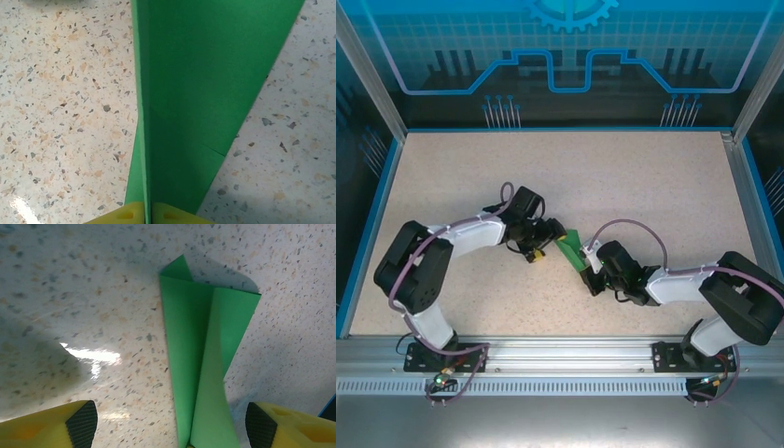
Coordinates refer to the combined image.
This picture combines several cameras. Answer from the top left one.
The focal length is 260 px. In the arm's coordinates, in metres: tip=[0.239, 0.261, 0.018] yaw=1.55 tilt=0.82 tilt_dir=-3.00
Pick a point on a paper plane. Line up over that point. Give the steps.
Paper plane: pixel (209, 60)
Where the gripper would land: (152, 215)
Offset right in the picture: about 0.029 m
Offset up in the picture: about 0.067 m
Picture right, in the arm's axes = (cos(yaw), sin(yaw)) = (cos(1.55), sin(1.55)) = (0.021, 1.000)
Picture up, in the arm's axes = (-sin(yaw), cos(yaw)) = (-1.000, 0.021)
Move = offset right * picture right + offset up * picture up = 0.029 * (0.021, 1.000) + 0.067 * (-1.000, 0.021) = (-0.066, 0.030) m
New position = tip + move = (0.239, 0.261) + (-0.066, 0.030) = (0.173, 0.291) m
Length of the move = sqrt((-0.066)^2 + 0.030^2) = 0.072 m
Already lined up (within 0.02 m)? 0.072 >= 0.02, so no
